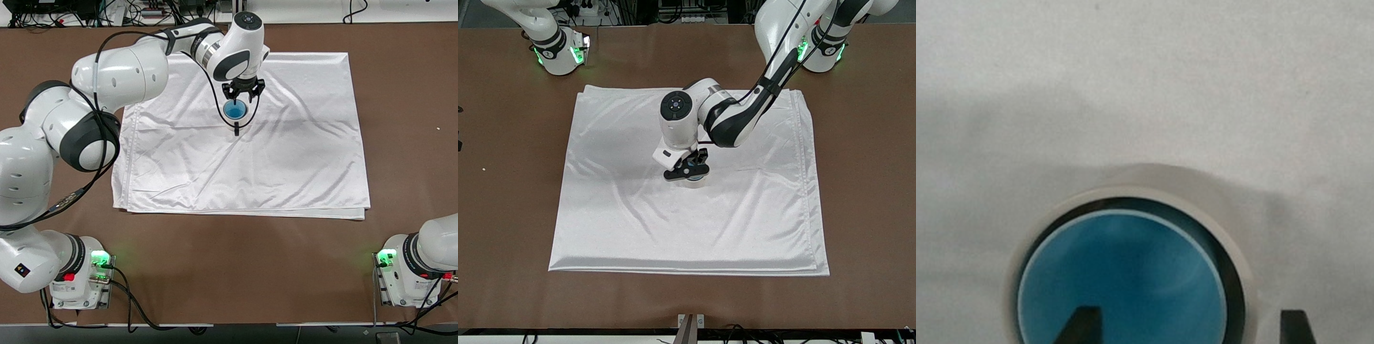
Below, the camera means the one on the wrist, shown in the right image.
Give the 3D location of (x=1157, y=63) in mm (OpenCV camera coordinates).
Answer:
(7, -55, 265)

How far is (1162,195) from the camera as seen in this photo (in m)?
0.191

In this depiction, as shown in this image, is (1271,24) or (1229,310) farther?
(1271,24)

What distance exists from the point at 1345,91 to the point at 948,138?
20.5cm

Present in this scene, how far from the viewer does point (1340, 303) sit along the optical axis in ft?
0.872

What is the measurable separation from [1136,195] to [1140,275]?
31mm

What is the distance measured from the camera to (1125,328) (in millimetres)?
200

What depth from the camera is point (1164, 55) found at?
0.264 meters

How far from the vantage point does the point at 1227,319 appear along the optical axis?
7.43 inches

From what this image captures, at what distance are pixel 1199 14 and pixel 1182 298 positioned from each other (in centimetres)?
14.0

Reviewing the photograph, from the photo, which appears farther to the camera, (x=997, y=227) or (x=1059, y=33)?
(x=997, y=227)

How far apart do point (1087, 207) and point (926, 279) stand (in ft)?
0.505

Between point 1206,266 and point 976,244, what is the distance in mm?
154

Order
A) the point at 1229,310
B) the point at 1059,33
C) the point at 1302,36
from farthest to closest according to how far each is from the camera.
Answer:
1. the point at 1059,33
2. the point at 1302,36
3. the point at 1229,310

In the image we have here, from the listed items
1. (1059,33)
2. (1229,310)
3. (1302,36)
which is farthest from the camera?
(1059,33)

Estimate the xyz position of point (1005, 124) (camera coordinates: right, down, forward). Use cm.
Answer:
(-7.1, -2.5, 28.4)

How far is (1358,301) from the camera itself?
0.264 metres

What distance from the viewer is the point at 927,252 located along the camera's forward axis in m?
0.302

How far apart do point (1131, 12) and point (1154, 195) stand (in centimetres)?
11.4

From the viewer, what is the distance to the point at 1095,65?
0.271 metres

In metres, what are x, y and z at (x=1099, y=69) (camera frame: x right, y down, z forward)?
(-0.022, -0.052, 0.271)

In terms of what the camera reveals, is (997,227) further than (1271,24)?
Yes

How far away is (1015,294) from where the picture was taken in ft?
0.661
